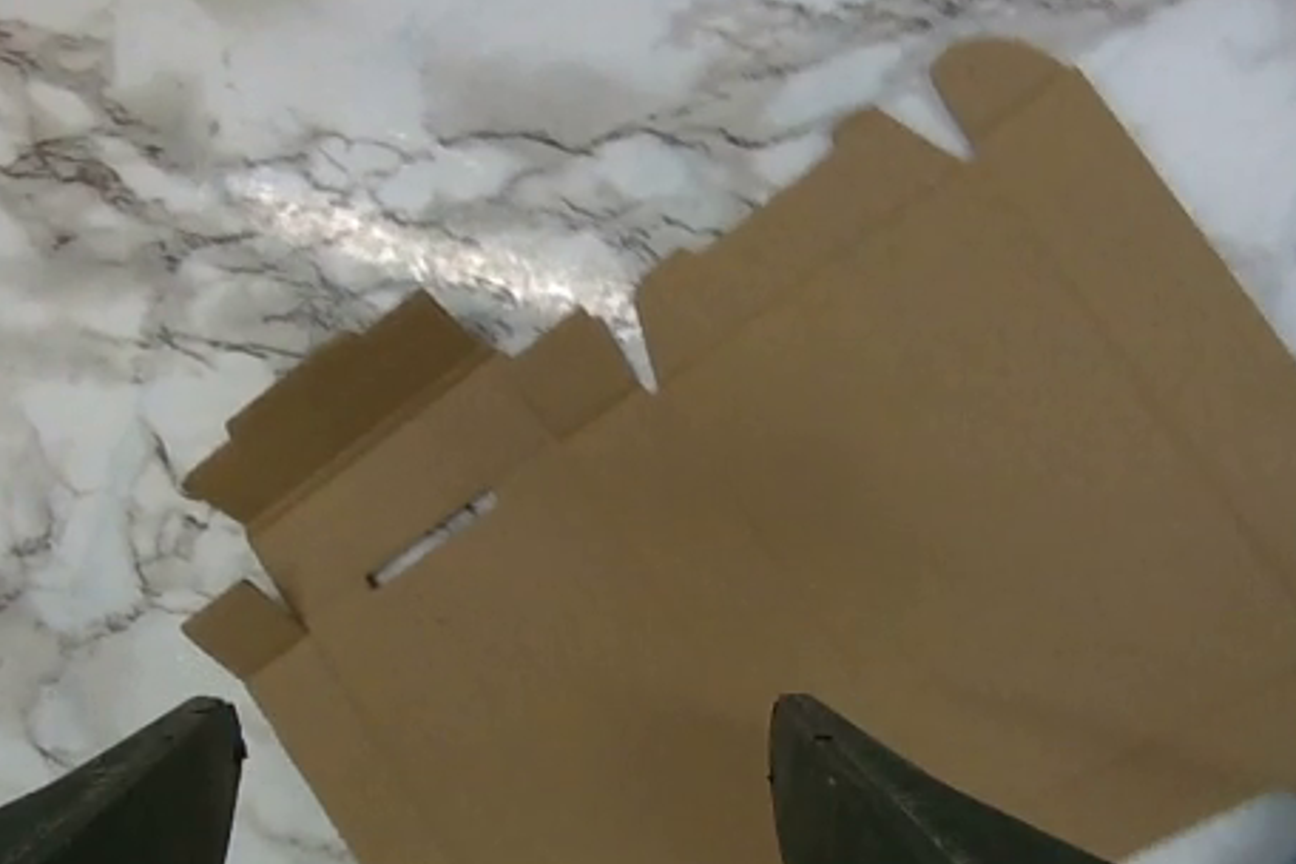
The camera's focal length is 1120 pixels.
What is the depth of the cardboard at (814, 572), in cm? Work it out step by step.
Real size ~ 23.8 cm
Opposite edges: (351, 840), (1259, 316)
Size in the image = sqrt((1259 - 351)**2 + (840 - 316)**2) = 1048 px
Depth = focal length * real size / size in the image = 1120 * 23.8 / 1048 = 25.4 cm
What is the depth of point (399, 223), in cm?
27.1
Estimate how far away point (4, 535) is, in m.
0.32
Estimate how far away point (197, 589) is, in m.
0.30
